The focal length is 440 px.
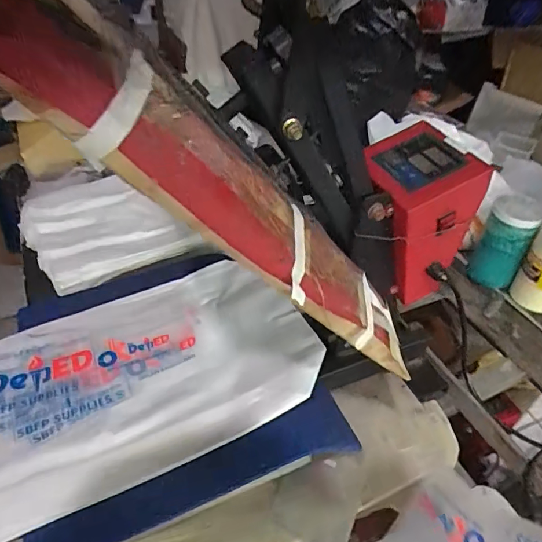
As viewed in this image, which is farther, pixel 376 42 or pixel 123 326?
pixel 376 42

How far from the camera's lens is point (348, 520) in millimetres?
559

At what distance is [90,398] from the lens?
1.763ft

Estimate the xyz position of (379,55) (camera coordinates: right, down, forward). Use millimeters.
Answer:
(264, -522, 1085)

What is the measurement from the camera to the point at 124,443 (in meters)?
0.499

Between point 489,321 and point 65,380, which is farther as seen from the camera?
point 489,321

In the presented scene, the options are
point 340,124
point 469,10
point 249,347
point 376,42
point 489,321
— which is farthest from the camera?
point 469,10

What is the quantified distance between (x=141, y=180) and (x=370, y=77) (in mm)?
1070

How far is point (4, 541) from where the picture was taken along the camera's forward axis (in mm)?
426

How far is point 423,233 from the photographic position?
0.519m

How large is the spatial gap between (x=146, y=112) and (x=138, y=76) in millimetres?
16

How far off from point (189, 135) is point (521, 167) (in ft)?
3.724

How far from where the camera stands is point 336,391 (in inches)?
26.85

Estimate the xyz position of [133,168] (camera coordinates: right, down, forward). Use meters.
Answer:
(-0.062, -0.046, 0.203)

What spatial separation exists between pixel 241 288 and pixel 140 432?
9.50 inches

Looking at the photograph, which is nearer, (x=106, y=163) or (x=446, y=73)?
(x=106, y=163)

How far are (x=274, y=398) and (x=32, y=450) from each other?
269 mm

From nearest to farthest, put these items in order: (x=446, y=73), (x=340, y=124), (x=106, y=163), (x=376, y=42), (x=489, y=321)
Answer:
(x=106, y=163), (x=489, y=321), (x=376, y=42), (x=340, y=124), (x=446, y=73)

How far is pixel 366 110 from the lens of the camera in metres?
1.221

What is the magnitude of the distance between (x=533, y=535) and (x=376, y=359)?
0.313 meters

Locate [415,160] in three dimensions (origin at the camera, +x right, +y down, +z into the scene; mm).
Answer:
(177, -135, 541)

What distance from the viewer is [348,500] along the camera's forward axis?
1.884 ft

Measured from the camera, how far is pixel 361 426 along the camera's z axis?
0.639 metres
